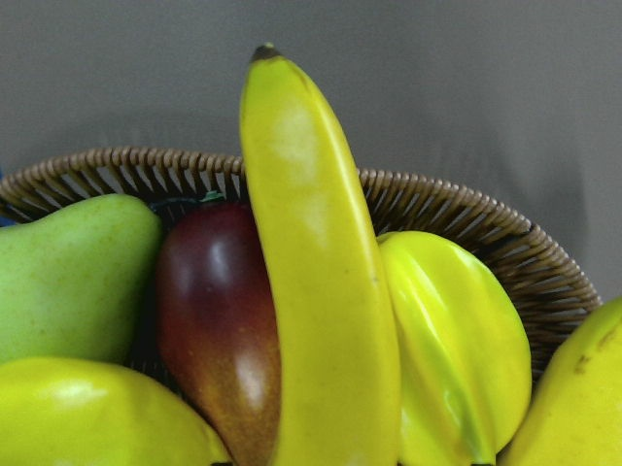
Query: Find the depth of the spot at <477, 217>. Measure in metres. No need to be exact. Use a full sentence.
Result: The distance from the camera to the spot at <477, 217> comes out to 0.18 m.
Query: How much distance lies between the bananas at <311, 291> and the basket at <467, 208>, point to point? Measure in metres. No need to be exact. Use a full sentence.
Result: The estimated distance from the basket at <467, 208> to the bananas at <311, 291> is 0.08 m.
Query: Is the basket at <467, 208> in excess of 0.1 m from the lens? Reply YES or NO.
Result: YES
Query: Work out how far the bananas at <311, 291> is from the camera's viewpoint. Measure in metres. No need to be exact. Use a full sentence.
Result: The bananas at <311, 291> has a depth from the camera of 0.13 m.
Query: how far away is the spot at <542, 408> from the camera in this shot
Measure in metres. No need to be exact. Use a full sentence.
Result: The estimated depth of the spot at <542, 408> from the camera is 0.15 m.
Query: I need the actual distance from the spot at <397, 149> to the spot at <135, 331>, not the on-screen one. Measure in metres. No need to be exact. Use a full sentence.
Result: The Euclidean distance from the spot at <397, 149> to the spot at <135, 331> measures 0.14 m.
Query: Please determine how far apart the spot at <329, 413> and the spot at <542, 408> are. Measure in metres. No need to be exact. Use a full sentence.
Result: A straight line from the spot at <329, 413> to the spot at <542, 408> would be 0.07 m long.
